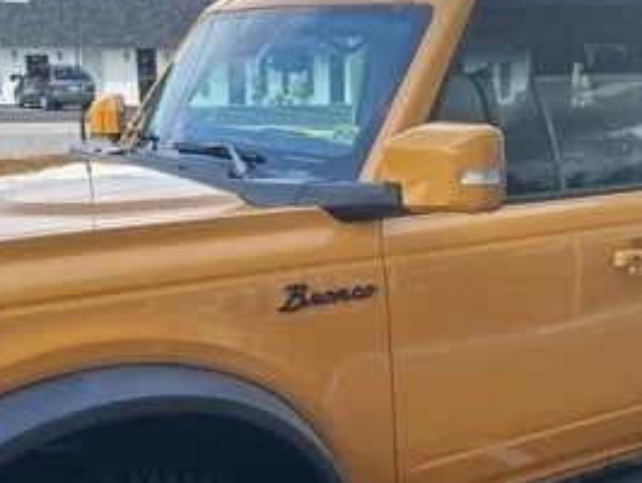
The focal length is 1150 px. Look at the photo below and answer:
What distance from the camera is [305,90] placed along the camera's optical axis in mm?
3354

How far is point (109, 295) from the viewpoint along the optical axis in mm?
2492

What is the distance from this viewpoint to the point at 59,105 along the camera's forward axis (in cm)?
4541

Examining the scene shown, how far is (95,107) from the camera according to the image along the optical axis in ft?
15.5

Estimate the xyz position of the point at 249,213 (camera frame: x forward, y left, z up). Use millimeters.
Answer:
(2703, 161, 63)

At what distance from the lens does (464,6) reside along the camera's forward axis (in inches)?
124

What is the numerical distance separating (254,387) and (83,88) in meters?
43.2

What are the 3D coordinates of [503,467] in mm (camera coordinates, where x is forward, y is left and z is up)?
(3200, -517, -642)

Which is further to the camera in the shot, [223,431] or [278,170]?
[278,170]

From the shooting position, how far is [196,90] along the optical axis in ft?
12.5

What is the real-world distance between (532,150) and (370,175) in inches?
22.1

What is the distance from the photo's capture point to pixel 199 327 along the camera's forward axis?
258 centimetres

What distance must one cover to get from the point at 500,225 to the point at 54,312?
1212mm

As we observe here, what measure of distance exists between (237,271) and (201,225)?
129 millimetres

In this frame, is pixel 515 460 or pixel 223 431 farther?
pixel 515 460

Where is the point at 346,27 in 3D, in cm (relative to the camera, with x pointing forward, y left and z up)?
(335, -8, 61)

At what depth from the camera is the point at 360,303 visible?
280 cm

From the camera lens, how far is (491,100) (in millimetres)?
3200

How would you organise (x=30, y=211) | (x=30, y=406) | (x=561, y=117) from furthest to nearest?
1. (x=561, y=117)
2. (x=30, y=211)
3. (x=30, y=406)

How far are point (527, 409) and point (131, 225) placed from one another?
1.26 m

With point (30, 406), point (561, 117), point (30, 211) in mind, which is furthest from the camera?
point (561, 117)

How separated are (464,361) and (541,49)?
0.96 m
